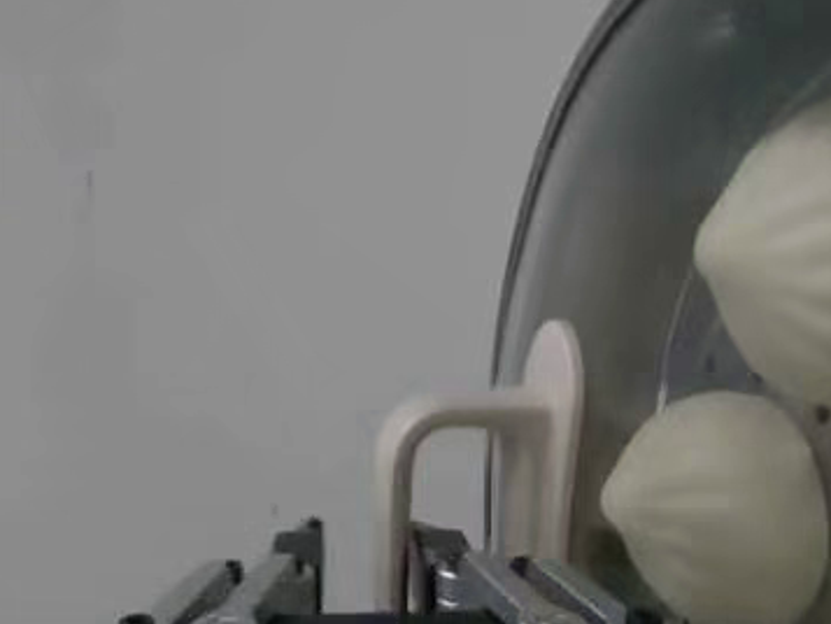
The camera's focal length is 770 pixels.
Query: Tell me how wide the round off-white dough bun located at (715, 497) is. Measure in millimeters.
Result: Just about 59 mm.
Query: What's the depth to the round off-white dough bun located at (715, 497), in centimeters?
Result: Somewhere near 22.3 cm.
